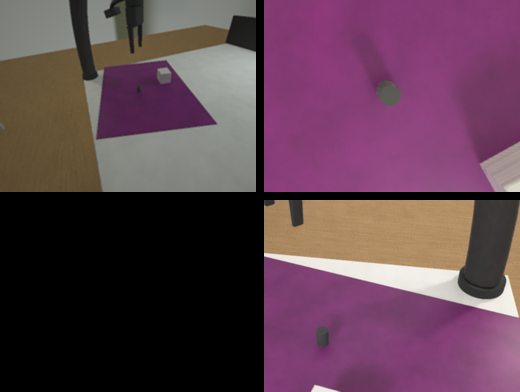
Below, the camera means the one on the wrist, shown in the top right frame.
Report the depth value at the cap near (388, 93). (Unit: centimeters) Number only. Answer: 29.6
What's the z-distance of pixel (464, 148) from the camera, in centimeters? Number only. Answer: 34.8
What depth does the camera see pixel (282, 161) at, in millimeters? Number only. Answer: 321
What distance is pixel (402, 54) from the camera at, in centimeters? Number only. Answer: 32.0
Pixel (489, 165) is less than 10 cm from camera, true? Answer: no
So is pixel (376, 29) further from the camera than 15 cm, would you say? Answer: yes
